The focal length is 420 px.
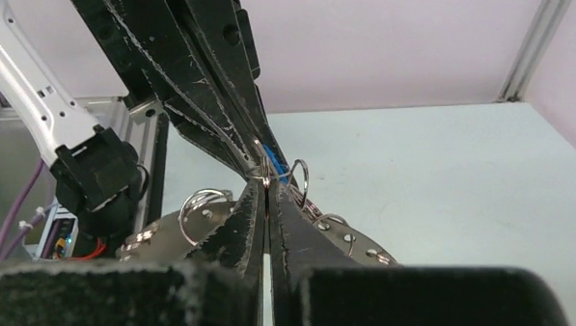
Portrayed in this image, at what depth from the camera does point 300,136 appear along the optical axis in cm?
71.8

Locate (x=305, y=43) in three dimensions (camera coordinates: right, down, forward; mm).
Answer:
(31, -220, 758)

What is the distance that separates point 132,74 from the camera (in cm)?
20.6

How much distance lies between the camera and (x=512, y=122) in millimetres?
784

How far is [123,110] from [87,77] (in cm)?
9.3

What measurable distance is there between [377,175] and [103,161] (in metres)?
0.403

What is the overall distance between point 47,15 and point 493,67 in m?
0.846

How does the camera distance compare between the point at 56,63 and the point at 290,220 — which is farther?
the point at 56,63

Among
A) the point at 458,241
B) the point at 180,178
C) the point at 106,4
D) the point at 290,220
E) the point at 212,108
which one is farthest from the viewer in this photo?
the point at 180,178

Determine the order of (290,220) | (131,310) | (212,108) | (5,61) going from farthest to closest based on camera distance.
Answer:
(5,61) > (212,108) > (290,220) > (131,310)

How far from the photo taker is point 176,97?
20.8 cm

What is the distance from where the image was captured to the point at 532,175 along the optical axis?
2.242 feet

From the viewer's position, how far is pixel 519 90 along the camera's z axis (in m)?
0.872

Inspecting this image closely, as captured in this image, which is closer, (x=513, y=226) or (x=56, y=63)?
(x=513, y=226)

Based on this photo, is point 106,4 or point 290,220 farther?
point 106,4

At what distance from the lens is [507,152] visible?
72.0 cm

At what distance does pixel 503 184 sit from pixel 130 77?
62.0 centimetres

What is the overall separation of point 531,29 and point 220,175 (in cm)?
65.5

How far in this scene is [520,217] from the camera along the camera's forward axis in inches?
24.20

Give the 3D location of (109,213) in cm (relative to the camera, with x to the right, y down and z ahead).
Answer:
(-21.6, 6.1, 49.4)

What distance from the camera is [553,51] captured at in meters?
0.782

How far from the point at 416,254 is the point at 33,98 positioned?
1.616 ft

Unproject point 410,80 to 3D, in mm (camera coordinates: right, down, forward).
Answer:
(248, -169, 849)
